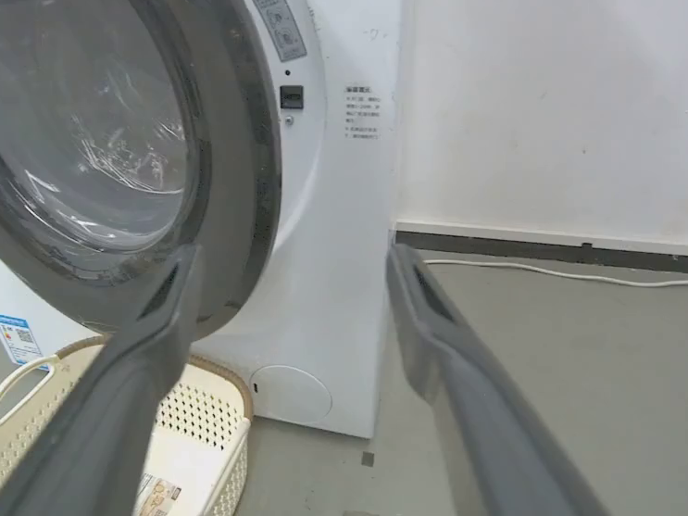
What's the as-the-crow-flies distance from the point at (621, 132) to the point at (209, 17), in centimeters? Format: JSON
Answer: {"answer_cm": 85.5}
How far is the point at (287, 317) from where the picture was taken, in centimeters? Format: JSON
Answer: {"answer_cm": 53.9}
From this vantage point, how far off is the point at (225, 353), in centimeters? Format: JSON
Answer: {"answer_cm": 59.3}
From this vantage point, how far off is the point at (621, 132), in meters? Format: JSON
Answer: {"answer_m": 0.888}
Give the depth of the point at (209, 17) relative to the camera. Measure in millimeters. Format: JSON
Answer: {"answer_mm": 283}
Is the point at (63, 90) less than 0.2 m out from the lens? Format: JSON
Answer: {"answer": false}
